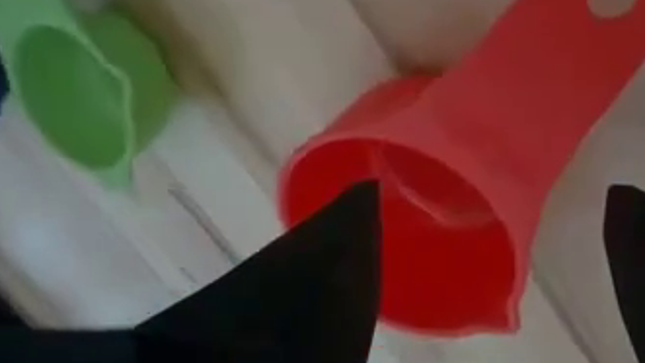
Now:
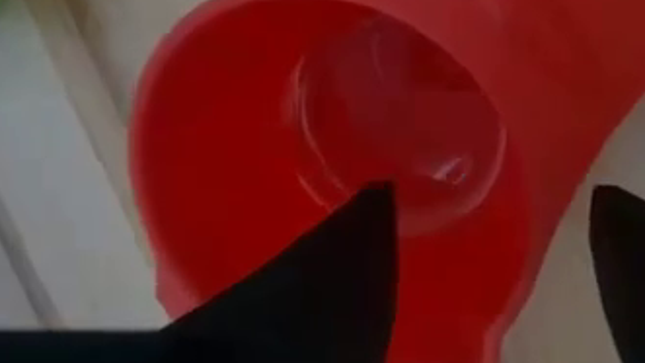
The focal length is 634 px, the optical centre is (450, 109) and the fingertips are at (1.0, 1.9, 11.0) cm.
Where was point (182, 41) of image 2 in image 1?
[294, 162]
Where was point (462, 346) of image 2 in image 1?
[494, 311]
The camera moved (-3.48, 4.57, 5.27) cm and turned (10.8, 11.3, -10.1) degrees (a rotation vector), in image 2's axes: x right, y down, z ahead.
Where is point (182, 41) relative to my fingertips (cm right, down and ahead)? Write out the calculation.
Same point in image 1: (294, 162)
Lens distortion: small
Corrected for the turn = (294, 162) rotated by (-10.8, -11.3, 10.1) degrees = (126, 251)
Disparity in y = 251 - 41 = 210 px
Pixels from centre = 251 - 109 = 142 px
Depth = (focal length * move down - pixels from centre * move ahead) / disparity = (634 * 4.57 - 142 * 5.27) / 210 = (2897.38 - 748.34) / 210 = 2149.04 / 210 = 10.2 cm
Right of the camera = (x - centre x) * depth / focal length = (182 - 450) * 10.2 / 634 = -4.3 cm
Down from the camera = (y - centre y) * depth / focal length = (41 - 109) * 10.2 / 634 = -1.1 cm
From the fingertips = (right, down, depth) - fingertips = (-4.3, -1.1, 10.2) - (1.0, 1.9, 11.0) = (-5.3, -3.0, -0.8) cm
Would the fingertips close on that exact spot? no
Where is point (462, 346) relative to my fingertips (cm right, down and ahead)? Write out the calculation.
Same point in image 1: (494, 311)
Lens distortion: small
Corrected for the turn = (494, 311) rotated by (-10.8, -11.3, 10.1) degrees = (316, 450)
Disparity in x = 316 - 462 = -146 px
Pixels from centre = 316 - 450 = -134 px
Depth = (focal length * move right - pixels from centre * move ahead) / disparity = (634 * (-3.48) - (-134) * 5.27) / (-146) = (-2206.32 - (-706.18)) / (-146) = -1500.14 / (-146) = 10.3 cm
Right of the camera = (x - centre x) * depth / focal length = (462 - 450) * 10.3 / 634 = 0.2 cm
Down from the camera = (y - centre y) * depth / focal length = (346 - 109) * 10.3 / 634 = 3.9 cm
From the fingertips = (right, down, depth) - fingertips = (0.2, 3.9, 10.3) - (1.0, 1.9, 11.0) = (-0.8, 2.0, -0.7) cm
Would the fingertips close on that exact spot? maybe
